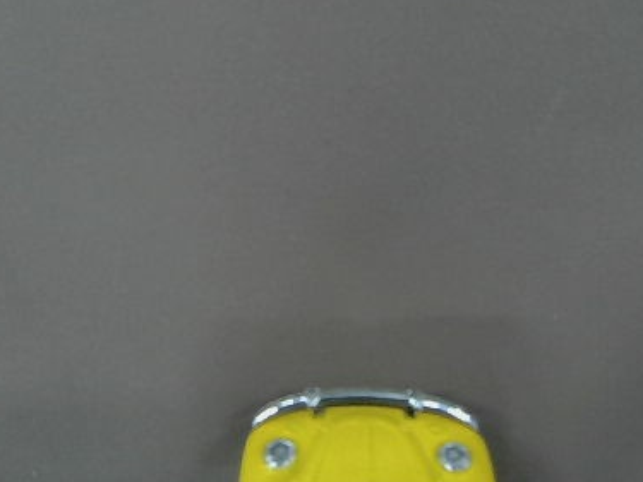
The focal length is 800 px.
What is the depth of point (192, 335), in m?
0.17
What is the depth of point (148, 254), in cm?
16.5
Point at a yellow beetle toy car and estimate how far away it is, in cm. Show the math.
Position in the image: (350, 470)
Endpoints: (240, 472), (492, 472)
Size in the image = 492 - 240 = 252 px
Actual size ≈ 4.5 cm
Depth = focal length * actual size / size in the image = 800 * 4.5 / 252 = 14.3 cm
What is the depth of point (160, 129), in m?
0.16
